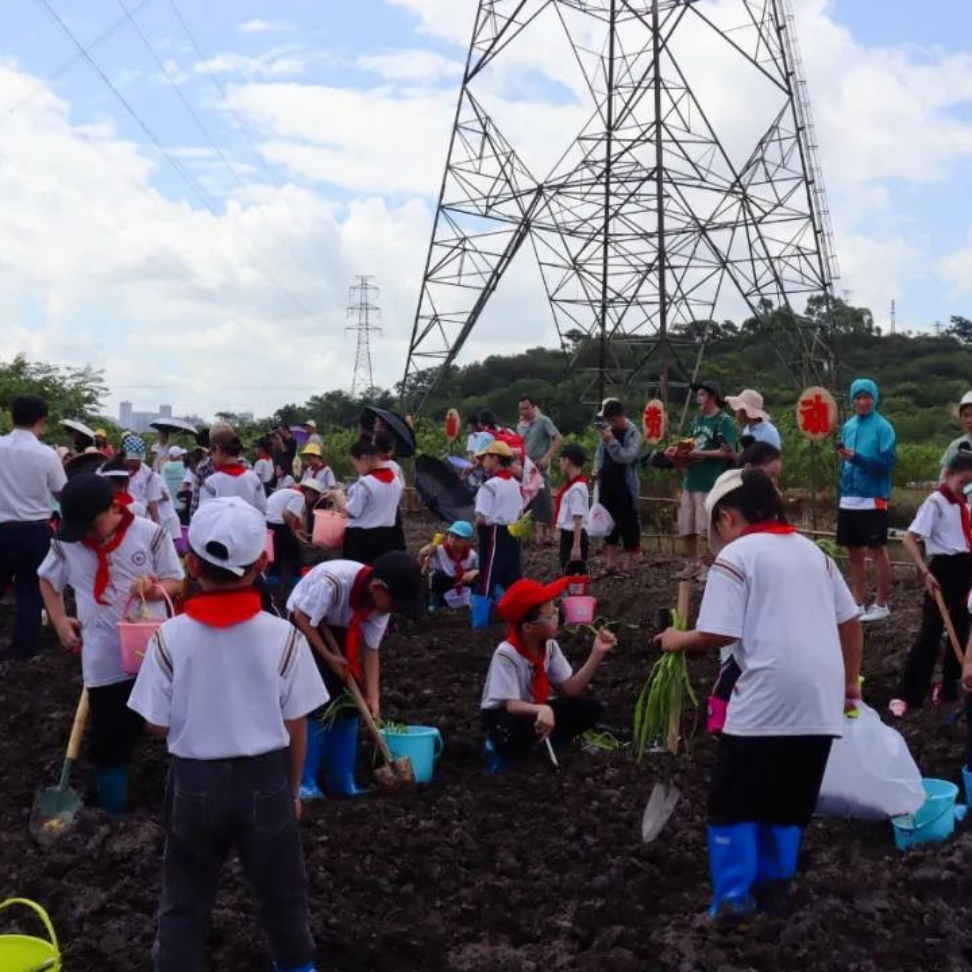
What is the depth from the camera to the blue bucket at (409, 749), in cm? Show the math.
Opposite edges: (383, 738), (441, 738)
Real size across the line of sight: about 27.4 cm
Size in the image = 441 - 383 = 58 px
Focal length: about 1160 px
Depth = focal length * real size / size in the image = 1160 * 27.4 / 58 = 548.0 cm
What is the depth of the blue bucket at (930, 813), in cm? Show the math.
Opposite edges: (953, 782), (901, 850)
Real size across the line of sight: about 32.8 cm
Size in the image = sqrt((953 - 901)^2 + (850 - 782)^2) = 86 px
Depth = focal length * real size / size in the image = 1160 * 32.8 / 86 = 442.4 cm
